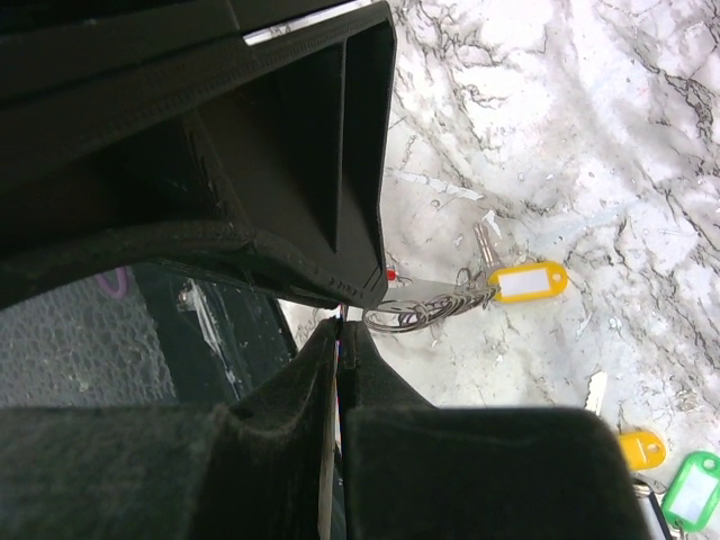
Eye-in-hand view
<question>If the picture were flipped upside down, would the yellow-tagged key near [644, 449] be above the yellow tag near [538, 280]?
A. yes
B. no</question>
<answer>A</answer>
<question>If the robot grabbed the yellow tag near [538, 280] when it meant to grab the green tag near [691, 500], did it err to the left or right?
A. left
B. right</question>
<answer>A</answer>
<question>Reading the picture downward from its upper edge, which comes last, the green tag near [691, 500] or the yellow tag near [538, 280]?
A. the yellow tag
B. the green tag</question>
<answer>B</answer>
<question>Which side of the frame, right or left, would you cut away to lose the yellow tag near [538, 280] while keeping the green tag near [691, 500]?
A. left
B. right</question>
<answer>A</answer>
